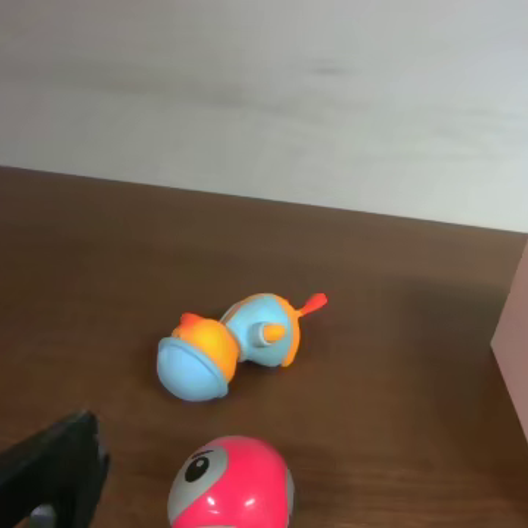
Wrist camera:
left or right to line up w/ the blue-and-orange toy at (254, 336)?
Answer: The answer is left.
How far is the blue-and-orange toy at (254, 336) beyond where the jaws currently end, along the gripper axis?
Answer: Close to 20.3 centimetres.
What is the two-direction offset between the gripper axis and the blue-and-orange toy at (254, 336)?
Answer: Go 5.5 centimetres to the left and 11.7 centimetres down.
